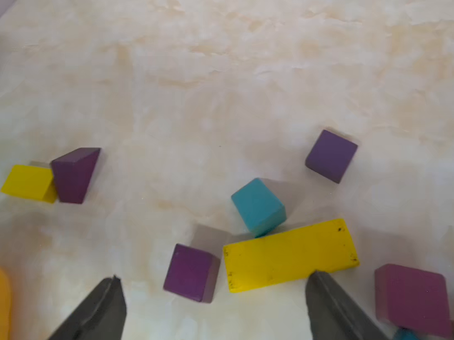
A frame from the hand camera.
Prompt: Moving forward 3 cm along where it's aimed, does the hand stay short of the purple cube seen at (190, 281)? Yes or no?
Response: yes

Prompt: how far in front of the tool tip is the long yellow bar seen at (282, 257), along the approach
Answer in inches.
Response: around 3.1 in

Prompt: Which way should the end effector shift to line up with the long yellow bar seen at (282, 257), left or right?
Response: right

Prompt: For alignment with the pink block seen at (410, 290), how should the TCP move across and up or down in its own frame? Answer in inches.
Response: right 4.4 in; down 2.3 in

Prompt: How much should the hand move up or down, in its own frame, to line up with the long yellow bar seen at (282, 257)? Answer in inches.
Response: down 2.9 in

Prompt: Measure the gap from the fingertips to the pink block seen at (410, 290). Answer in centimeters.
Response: around 13.4 cm

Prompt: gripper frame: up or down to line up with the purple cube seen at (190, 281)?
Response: down

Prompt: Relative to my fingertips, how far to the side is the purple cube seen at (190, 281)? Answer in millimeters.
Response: left 18 mm

